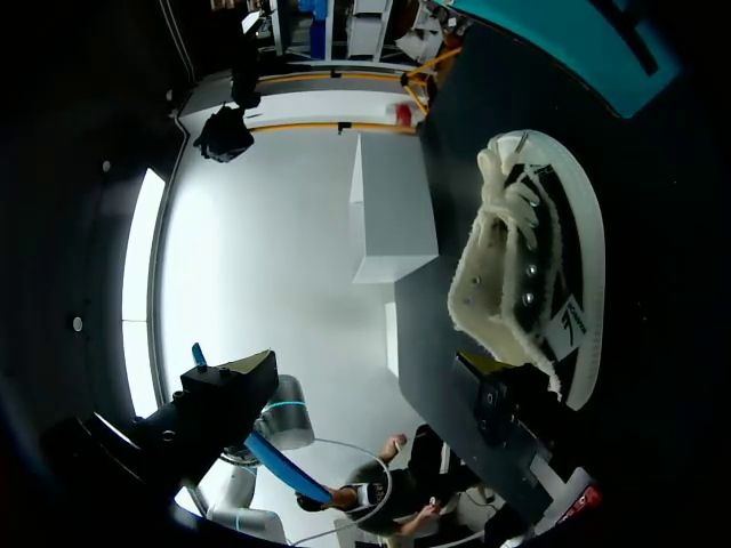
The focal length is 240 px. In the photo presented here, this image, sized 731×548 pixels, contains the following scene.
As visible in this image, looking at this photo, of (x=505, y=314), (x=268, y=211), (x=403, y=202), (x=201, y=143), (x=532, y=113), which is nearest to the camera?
(x=505, y=314)

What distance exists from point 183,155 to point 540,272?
277.7 centimetres

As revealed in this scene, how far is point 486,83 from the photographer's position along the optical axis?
0.726 feet

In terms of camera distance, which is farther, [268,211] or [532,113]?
[268,211]

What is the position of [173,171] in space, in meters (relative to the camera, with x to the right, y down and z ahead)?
(-1.901, -0.976, 1.641)

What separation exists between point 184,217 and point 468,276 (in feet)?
7.327

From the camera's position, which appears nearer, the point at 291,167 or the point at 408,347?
the point at 408,347

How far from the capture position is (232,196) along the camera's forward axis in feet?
5.519

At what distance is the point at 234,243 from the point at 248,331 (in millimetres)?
661

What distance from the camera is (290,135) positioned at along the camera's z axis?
1837mm

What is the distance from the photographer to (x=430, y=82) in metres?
1.582

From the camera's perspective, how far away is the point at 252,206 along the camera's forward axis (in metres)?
1.686

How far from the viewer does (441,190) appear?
41.6cm

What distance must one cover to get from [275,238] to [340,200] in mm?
560

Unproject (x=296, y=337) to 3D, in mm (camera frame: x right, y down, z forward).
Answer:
(-484, 452, 1563)

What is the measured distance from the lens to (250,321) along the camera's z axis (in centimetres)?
154.5

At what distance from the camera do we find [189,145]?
1.725m

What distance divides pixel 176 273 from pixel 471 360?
2.154 meters

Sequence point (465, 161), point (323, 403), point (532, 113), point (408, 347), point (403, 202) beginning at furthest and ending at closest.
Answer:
1. point (323, 403)
2. point (408, 347)
3. point (403, 202)
4. point (465, 161)
5. point (532, 113)

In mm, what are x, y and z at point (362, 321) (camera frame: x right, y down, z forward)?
(-31, 342, 1631)

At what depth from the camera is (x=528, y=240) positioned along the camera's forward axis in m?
0.127

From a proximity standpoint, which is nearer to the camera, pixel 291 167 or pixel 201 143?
pixel 201 143

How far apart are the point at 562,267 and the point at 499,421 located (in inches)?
4.48
